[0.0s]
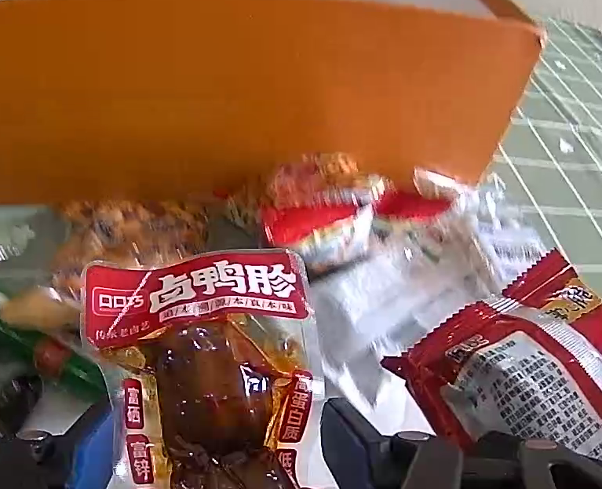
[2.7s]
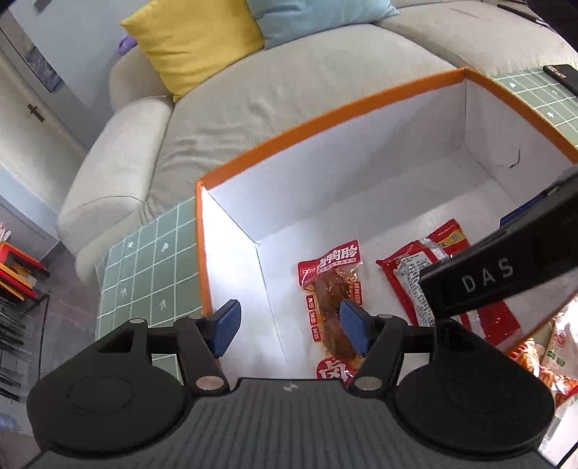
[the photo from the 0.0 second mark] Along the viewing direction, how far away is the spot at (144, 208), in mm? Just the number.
264
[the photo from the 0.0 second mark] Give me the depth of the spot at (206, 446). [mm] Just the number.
140
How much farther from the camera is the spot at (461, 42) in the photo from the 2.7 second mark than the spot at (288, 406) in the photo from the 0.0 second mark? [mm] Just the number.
256
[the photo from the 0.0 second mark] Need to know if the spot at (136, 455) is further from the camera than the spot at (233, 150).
No
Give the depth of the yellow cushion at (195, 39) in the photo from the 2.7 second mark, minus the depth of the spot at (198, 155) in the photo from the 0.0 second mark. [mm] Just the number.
366
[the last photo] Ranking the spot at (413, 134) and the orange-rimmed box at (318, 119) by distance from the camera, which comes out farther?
spot at (413, 134)
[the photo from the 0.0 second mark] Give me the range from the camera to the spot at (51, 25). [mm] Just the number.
211
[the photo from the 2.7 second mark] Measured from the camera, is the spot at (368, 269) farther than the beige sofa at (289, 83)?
No
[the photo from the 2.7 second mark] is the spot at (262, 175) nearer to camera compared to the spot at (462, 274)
No
